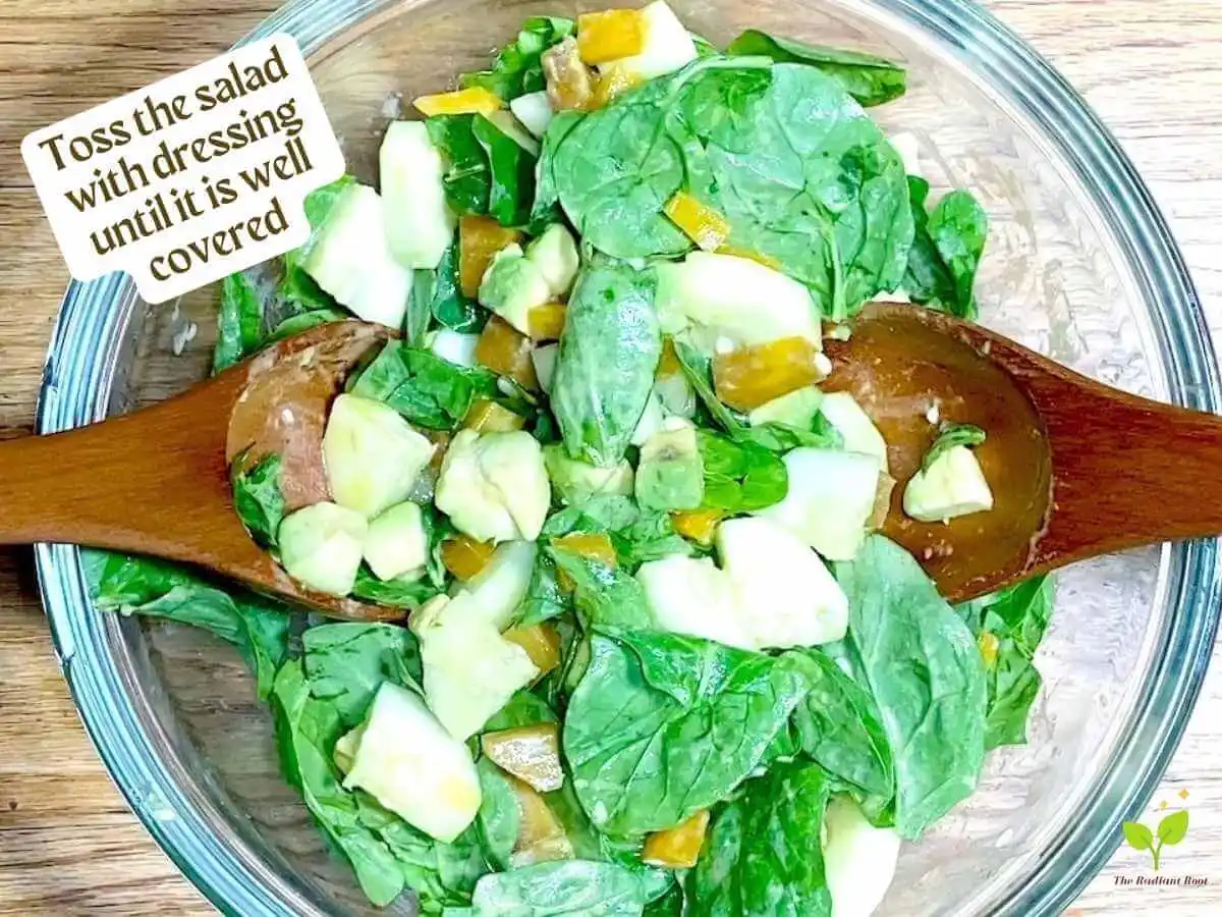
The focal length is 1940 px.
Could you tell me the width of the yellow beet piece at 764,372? Maybe 1.2cm.
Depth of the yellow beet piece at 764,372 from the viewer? 41.3cm or so.
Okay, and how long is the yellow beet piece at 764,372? I make the yellow beet piece at 764,372 about 2.3cm.
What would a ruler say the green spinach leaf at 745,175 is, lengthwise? I'd say 7.6cm.
